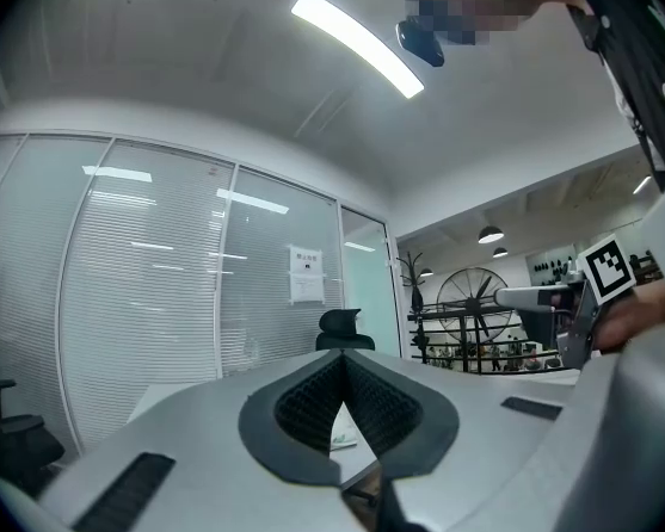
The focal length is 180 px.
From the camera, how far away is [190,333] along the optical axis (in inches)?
35.52

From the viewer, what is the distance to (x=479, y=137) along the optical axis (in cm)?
163.8

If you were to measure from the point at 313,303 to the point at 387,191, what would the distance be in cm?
222.9

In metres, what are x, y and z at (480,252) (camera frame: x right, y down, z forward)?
(4.166, -0.376, 4.171)

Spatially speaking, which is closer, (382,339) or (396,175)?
(382,339)

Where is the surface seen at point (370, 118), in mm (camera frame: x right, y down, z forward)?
(497, -2005, 1996)

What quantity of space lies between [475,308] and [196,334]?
219.0 centimetres

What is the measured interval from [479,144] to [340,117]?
73.96 inches

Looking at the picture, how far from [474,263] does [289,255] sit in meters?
5.18

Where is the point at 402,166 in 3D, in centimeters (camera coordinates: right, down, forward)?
(112.0, -161.0, 254.6)

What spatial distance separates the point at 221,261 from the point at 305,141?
1641 mm

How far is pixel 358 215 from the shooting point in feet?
7.14

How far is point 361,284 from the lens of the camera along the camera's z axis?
6.332 feet

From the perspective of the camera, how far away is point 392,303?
7.249 ft

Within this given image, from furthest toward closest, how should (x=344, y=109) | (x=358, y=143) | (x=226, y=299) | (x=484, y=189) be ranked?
(x=358, y=143) > (x=344, y=109) > (x=484, y=189) > (x=226, y=299)

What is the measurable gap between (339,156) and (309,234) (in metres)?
1.31

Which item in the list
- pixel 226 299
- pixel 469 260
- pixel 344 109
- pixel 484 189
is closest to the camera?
pixel 226 299

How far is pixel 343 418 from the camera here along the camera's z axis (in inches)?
19.88

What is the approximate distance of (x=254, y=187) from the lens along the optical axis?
1369 millimetres

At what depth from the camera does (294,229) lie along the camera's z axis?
1521 millimetres

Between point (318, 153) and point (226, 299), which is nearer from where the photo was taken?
point (226, 299)

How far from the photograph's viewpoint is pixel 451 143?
6.388 ft

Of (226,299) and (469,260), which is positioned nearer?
(226,299)
